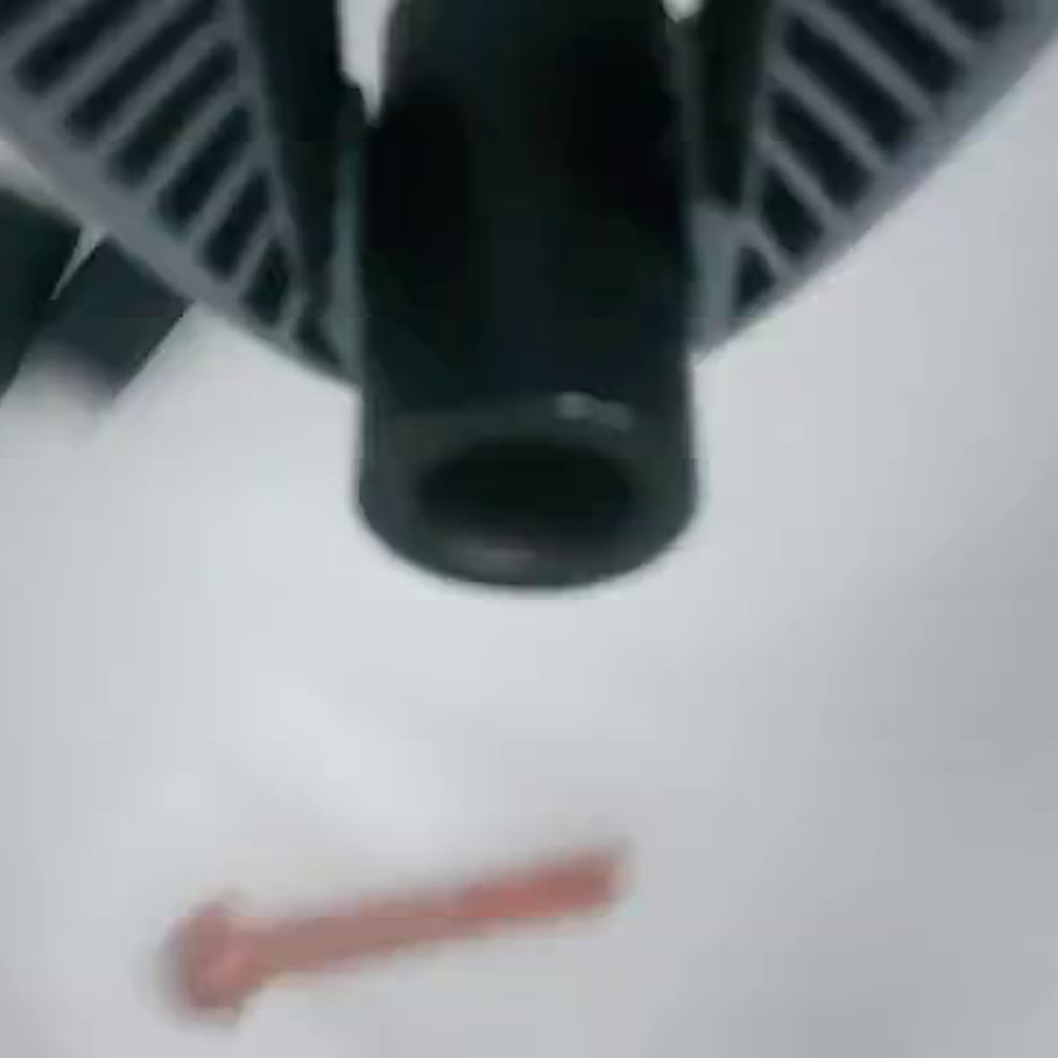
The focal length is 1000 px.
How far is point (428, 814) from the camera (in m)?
0.32
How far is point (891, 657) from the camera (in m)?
0.32
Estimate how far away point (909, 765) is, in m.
0.31
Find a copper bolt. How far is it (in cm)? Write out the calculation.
Location: (236, 957)
Opposite edges: (180, 964), (606, 906)
Size in the image = sqrt((606 - 180)^2 + (964 - 906)^2) = 430 px
True size ≈ 13.4 cm
Depth = focal length * true size / size in the image = 1000 * 13.4 / 430 = 31.2 cm
